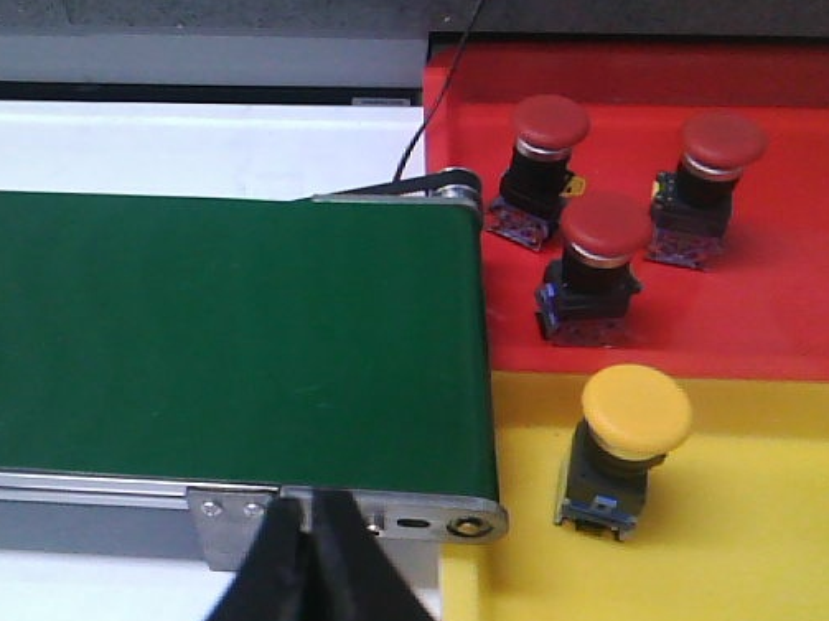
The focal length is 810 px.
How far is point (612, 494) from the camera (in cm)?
31.6
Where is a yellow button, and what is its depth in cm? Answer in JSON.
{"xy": [635, 409], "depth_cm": 29.1}
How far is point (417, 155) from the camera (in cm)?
48.8
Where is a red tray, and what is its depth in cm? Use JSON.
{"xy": [754, 315], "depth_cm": 40.9}
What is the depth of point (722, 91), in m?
0.507
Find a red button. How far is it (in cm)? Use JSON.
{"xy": [547, 121], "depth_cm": 39.6}
